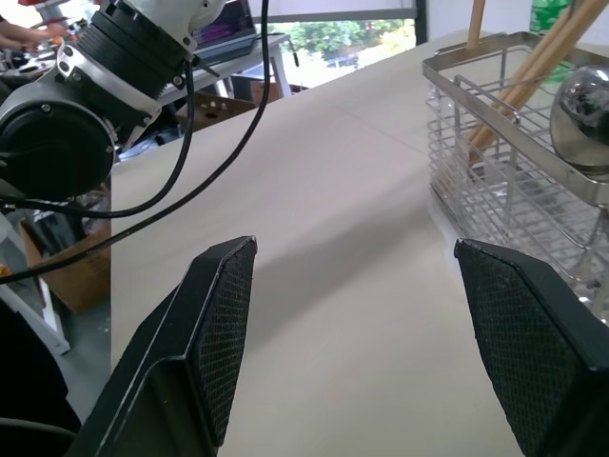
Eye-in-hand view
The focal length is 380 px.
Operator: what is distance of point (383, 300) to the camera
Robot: 29.7 centimeters
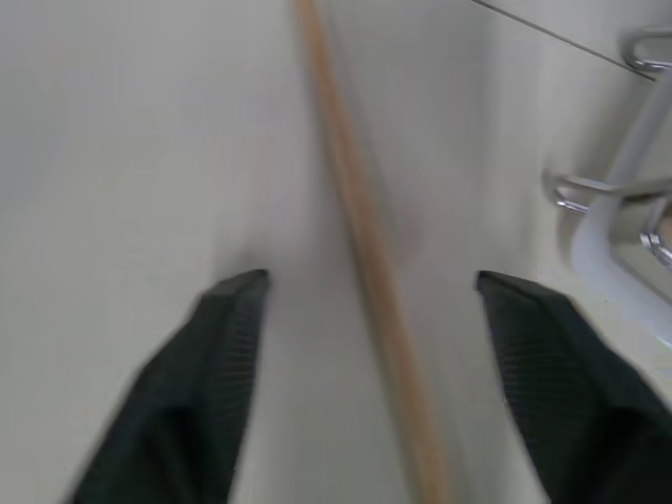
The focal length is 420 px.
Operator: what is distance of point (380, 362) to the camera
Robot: 11.1 centimeters
